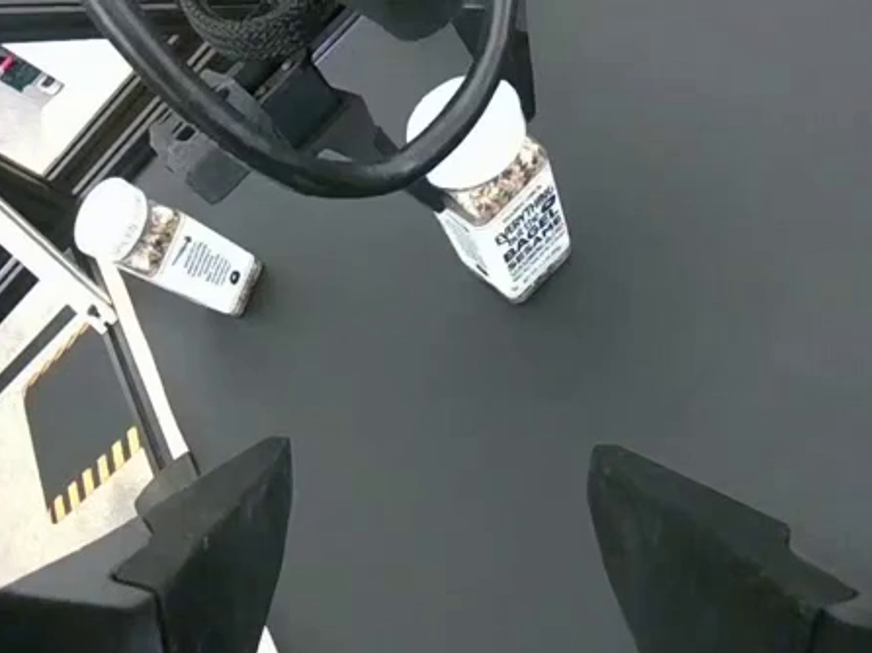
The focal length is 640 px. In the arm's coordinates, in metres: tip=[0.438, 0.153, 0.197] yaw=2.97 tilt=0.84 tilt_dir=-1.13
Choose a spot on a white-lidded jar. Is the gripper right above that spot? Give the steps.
White-lidded jar: pixel (133, 233)
Going straight down, the gripper lands at: (664, 515)
Offset right in the image ≈ -0.229 m
Offset up in the image ≈ 0.149 m
Image right, in the arm's axes = (cos(yaw), sin(yaw)) = (cos(2.97), sin(2.97)) = (-0.985, 0.171)
Image up, in the arm's axes = (-sin(yaw), cos(yaw)) = (-0.171, -0.985)
Move = offset right · image right + offset up · image up = -0.229 · (-0.985, 0.171) + 0.149 · (-0.171, -0.985) = (0.200, -0.186) m
Target = tip + move = (0.438, 0.153) + (0.200, -0.186) = (0.638, -0.033) m
Length of the move = √(0.200² + (-0.186)²) = 0.273 m
Lined up (within 0.02 m)? 0.273 ≥ 0.02, so no
